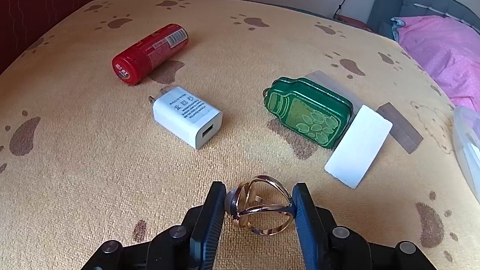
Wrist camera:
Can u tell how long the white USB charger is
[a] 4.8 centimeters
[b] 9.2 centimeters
[a]
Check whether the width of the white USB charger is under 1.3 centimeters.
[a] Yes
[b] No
[b]
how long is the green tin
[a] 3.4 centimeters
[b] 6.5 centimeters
[b]
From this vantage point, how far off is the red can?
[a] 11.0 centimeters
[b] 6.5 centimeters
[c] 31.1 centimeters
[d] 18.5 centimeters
[d]
